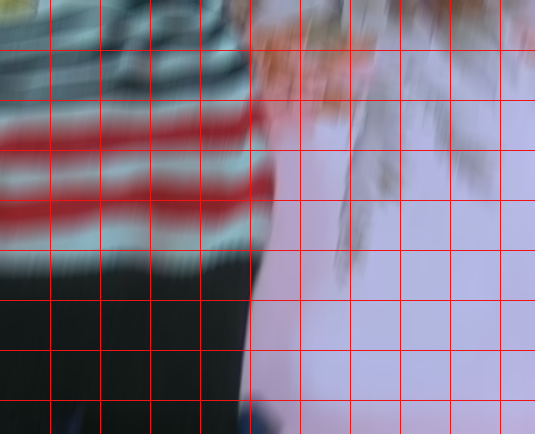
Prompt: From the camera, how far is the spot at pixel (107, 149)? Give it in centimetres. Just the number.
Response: 21.6

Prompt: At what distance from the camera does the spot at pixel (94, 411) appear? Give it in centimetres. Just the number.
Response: 14.7

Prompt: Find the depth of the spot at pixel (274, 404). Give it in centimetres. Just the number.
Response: 15.5

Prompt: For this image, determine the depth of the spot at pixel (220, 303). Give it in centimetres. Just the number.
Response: 17.3

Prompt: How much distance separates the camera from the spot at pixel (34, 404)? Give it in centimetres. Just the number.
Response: 14.7

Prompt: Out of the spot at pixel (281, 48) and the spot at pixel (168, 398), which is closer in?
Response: spot at pixel (168, 398)

